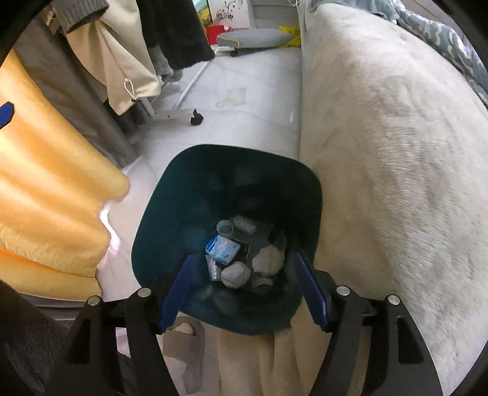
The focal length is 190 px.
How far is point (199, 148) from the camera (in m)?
0.259
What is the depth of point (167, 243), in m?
0.297
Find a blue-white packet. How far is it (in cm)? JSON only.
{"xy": [222, 249], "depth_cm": 43.8}
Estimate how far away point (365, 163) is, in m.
0.111
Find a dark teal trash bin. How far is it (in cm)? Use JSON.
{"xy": [210, 183], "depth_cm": 34.7}
